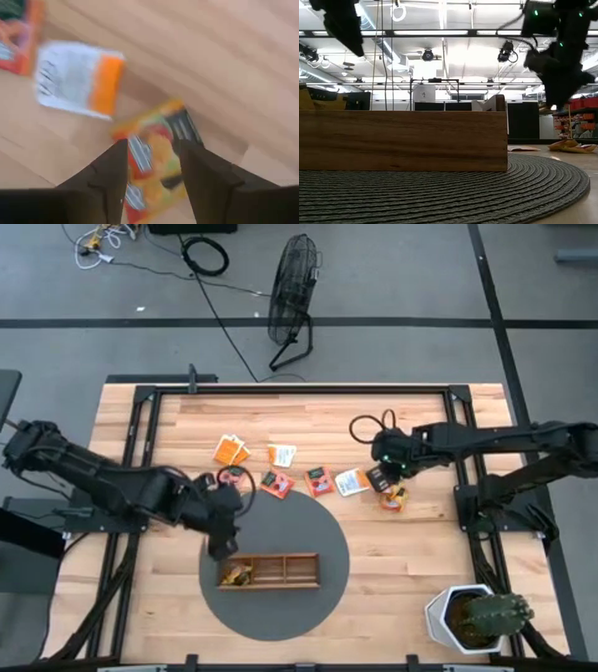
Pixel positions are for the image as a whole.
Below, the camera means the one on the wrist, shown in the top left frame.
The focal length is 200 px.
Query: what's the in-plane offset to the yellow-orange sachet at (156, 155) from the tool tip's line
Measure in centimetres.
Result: The move is 0.8 centimetres right and 4.6 centimetres down.
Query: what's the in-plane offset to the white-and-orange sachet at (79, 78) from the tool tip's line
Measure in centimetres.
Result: The move is 6.4 centimetres left and 2.0 centimetres up.
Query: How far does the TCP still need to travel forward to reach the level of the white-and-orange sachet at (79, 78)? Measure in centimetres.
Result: About 9.3 centimetres, forward only.
